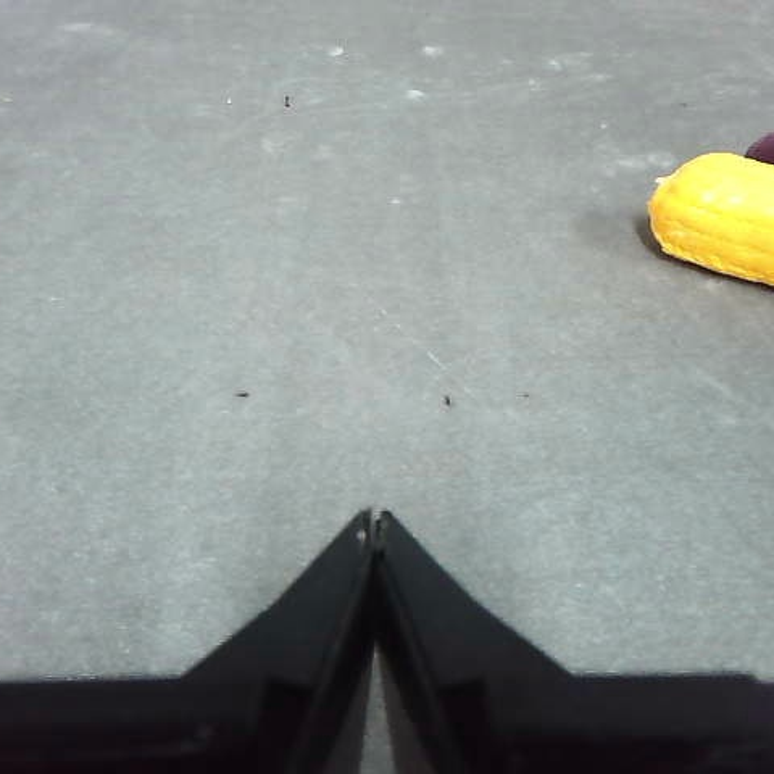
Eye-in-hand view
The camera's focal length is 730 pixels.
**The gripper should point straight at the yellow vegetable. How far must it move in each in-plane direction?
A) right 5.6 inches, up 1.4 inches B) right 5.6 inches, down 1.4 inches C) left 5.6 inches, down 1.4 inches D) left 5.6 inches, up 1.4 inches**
A

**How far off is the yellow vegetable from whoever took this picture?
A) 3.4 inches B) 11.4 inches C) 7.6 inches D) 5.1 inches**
B

